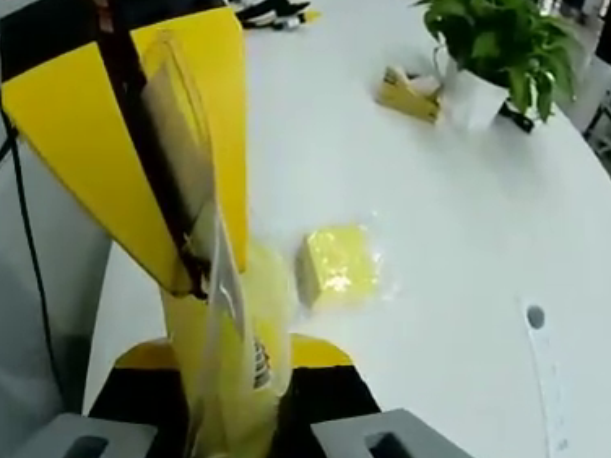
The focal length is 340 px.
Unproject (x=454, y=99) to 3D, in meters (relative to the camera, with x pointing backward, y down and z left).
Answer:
(-0.638, -0.254, -0.324)

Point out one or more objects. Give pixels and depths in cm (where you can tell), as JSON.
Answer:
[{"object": "white pot", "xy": [470, 101], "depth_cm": 61.7}, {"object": "clear plastic bag", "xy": [225, 354]}]

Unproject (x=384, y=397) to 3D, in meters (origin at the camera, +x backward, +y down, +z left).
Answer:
(-0.350, 0.190, -0.096)

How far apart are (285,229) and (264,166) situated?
0.121 meters

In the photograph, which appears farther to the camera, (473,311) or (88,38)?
(473,311)

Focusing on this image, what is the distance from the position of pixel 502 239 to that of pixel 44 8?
2.000 feet

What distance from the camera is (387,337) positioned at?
0.395 metres

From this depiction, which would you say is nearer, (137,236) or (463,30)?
(137,236)

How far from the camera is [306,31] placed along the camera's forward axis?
2.815 feet

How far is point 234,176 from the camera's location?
6.2cm

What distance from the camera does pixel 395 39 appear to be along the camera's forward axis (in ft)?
3.016

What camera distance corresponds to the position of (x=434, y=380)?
1.206 ft

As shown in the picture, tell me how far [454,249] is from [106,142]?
50.7 centimetres

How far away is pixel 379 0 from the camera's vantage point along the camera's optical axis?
46.44 inches

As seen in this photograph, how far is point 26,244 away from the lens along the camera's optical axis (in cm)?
29.4

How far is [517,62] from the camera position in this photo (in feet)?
1.607

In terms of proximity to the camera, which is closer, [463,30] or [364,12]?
[463,30]

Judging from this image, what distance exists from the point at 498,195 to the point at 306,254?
0.403 metres
